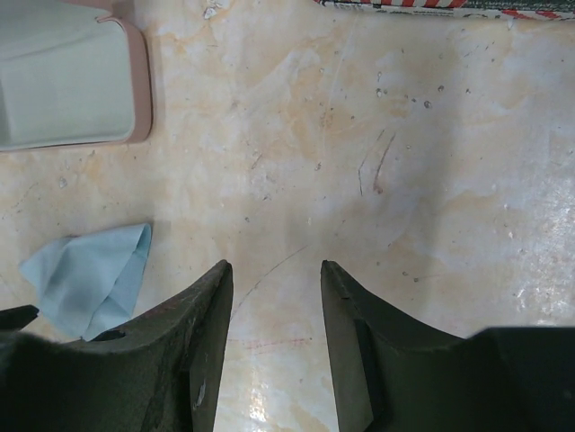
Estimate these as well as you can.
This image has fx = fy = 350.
* **the surface at (x=75, y=247) z distance from camera:** 10 inches
* **direct distance the surface at (x=561, y=319)–the surface at (x=46, y=335):** 14 inches
* **the surface at (x=158, y=144) depth:** 8 inches
* **farthest of the surface at (x=382, y=355) and the surface at (x=235, y=309):** the surface at (x=235, y=309)
